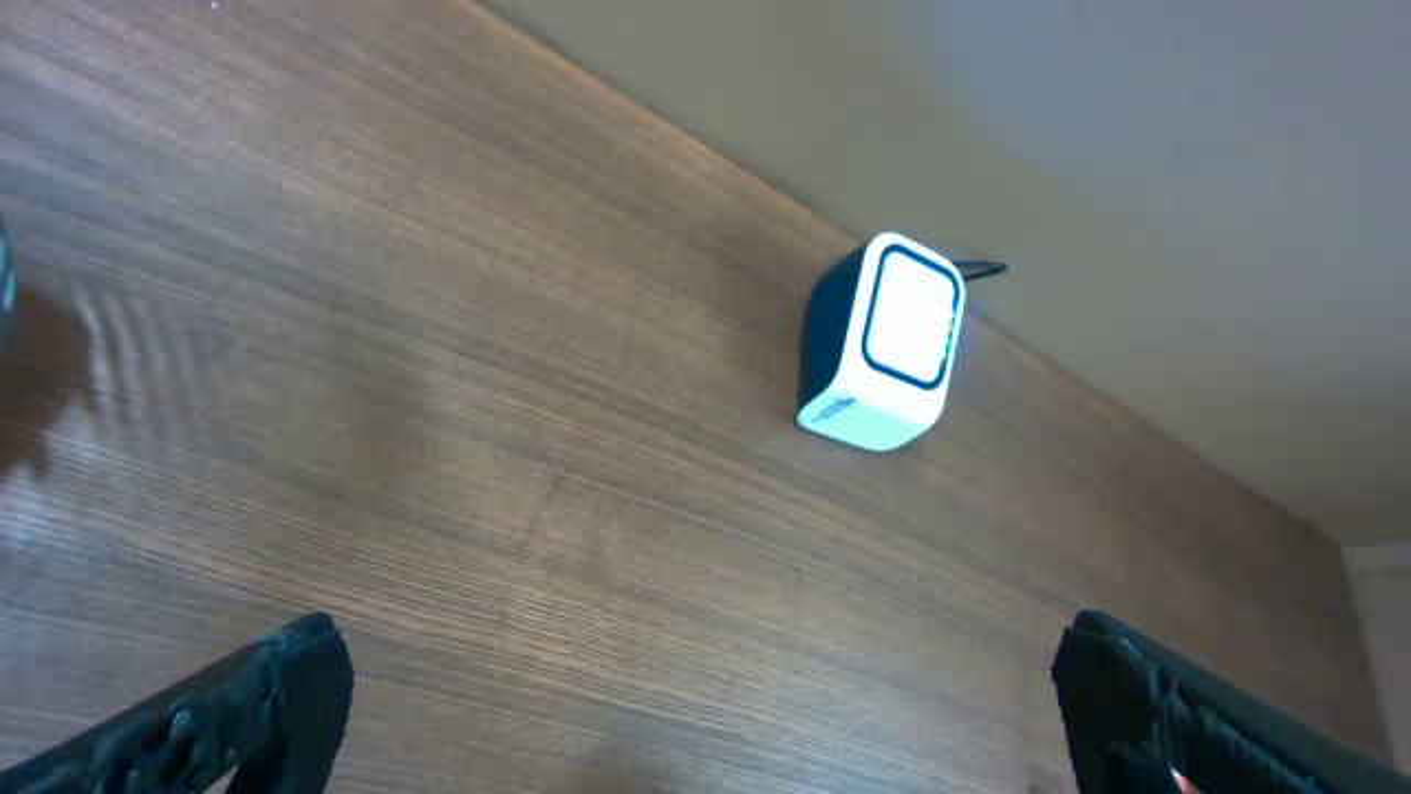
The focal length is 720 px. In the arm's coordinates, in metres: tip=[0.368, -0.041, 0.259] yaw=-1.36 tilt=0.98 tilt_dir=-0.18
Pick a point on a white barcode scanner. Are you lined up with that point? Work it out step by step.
White barcode scanner: pixel (889, 296)
Spot straight below the gripper: (392, 694)
Error right in the picture ≈ 0.243 m
Error up in the picture ≈ 0.239 m
Picture right, in the arm's axes = (cos(yaw), sin(yaw)) = (cos(-1.36), sin(-1.36)) = (0.209, -0.978)
Picture up, in the arm's axes = (-sin(yaw), cos(yaw)) = (0.978, 0.209)
Move = error right × picture right + error up × picture up = 0.243 × (0.209, -0.978) + 0.239 × (0.978, 0.209) = (0.285, -0.188) m
Target = tip + move = (0.368, -0.041) + (0.285, -0.188) = (0.653, -0.229) m
Distance to move = √(0.285² + (-0.188)²) = 0.341 m
Lined up (within 0.02 m)? 0.341 ≥ 0.02, so no
